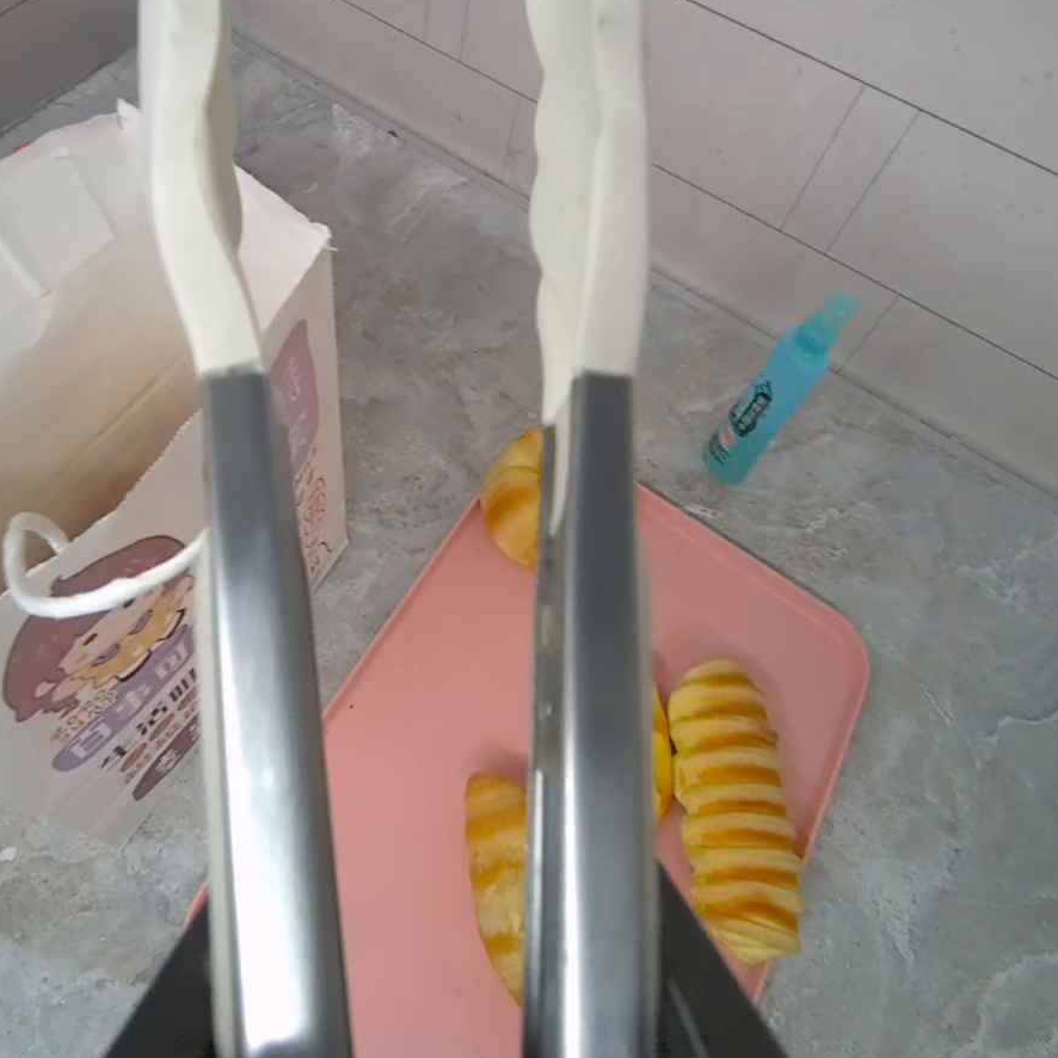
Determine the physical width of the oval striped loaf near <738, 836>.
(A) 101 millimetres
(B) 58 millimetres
(B) 58 millimetres
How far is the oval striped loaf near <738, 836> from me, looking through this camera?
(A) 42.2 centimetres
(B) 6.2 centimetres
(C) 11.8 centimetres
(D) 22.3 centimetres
(A) 42.2 centimetres
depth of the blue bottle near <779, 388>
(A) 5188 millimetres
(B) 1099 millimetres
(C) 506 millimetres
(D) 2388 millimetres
(C) 506 millimetres
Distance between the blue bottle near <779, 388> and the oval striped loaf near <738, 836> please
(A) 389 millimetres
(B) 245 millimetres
(B) 245 millimetres
